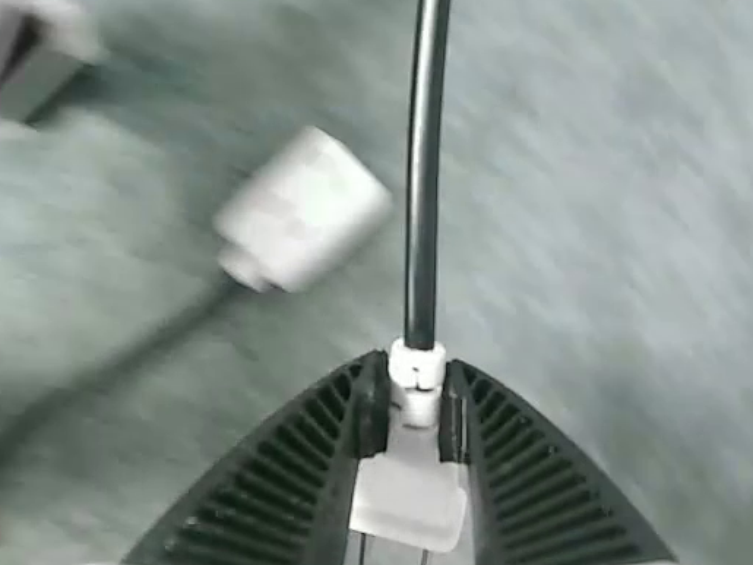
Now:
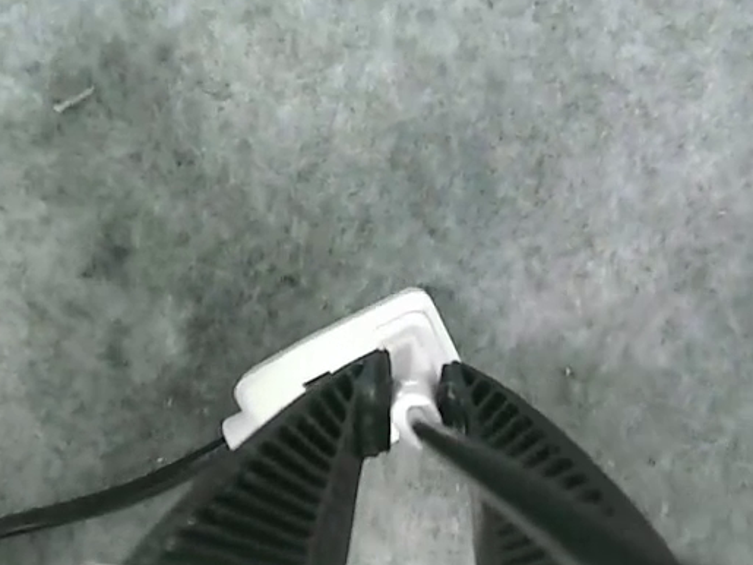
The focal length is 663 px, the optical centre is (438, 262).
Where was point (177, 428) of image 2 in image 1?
[195, 293]
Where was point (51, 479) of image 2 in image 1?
[114, 348]
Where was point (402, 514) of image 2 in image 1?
[369, 307]
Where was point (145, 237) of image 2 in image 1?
[145, 175]
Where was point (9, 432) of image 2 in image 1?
[78, 322]
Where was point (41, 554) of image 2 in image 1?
[116, 403]
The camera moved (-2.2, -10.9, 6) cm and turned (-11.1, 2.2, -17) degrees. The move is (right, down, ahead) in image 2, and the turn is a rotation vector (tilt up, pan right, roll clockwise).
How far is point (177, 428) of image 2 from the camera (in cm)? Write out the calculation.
Match in image 1: (195, 293)
Lens distortion: small
Corrected for the turn = (195, 293) rotated by (11.1, -2.2, 17) degrees = (182, 86)
Parallax in y = 86 - 428 = -342 px
Pixels from centre = 86 - 262 = -176 px
Depth = (focal length * move down - pixels from centre * move ahead) / parallax = (663 * (-10.9) - (-176) * 6) / (-342) = (-7226.7 - (-1056)) / (-342) = -6170.7 / (-342) = 18.0 cm
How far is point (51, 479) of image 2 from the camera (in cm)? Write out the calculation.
Match in image 1: (114, 348)
Lens distortion: small
Corrected for the turn = (114, 348) rotated by (11.1, -2.2, 17) degrees = (87, 116)
Parallax in y = 116 - 479 = -363 px
Pixels from centre = 116 - 262 = -146 px
Depth = (focal length * move down - pixels from centre * move ahead) / parallax = (663 * (-10.9) - (-146) * 6) / (-363) = (-7226.7 - (-876)) / (-363) = -6350.7 / (-363) = 17.5 cm
